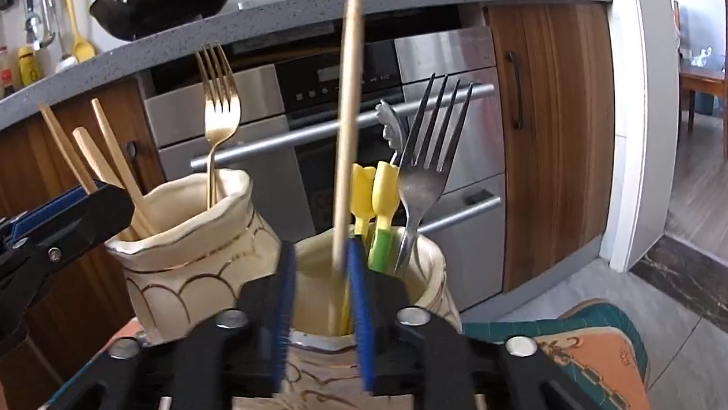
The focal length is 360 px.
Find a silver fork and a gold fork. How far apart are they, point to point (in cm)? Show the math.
Silver fork: at (421, 181), depth ≈ 15.6 cm
Gold fork: at (222, 100), depth ≈ 20.2 cm
Difference across the image ≈ 11.3 cm
Depth difference = 20.2 - 15.6 = 4.6 cm
Distance = sqrt(difference across the image^2 + depth difference^2) = sqrt(11.3^2 + 4.6^2) = 12.2 cm
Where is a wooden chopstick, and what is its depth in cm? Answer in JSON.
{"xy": [113, 144], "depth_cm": 17.5}
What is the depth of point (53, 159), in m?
0.45
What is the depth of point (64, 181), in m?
0.46
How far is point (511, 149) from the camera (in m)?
0.63
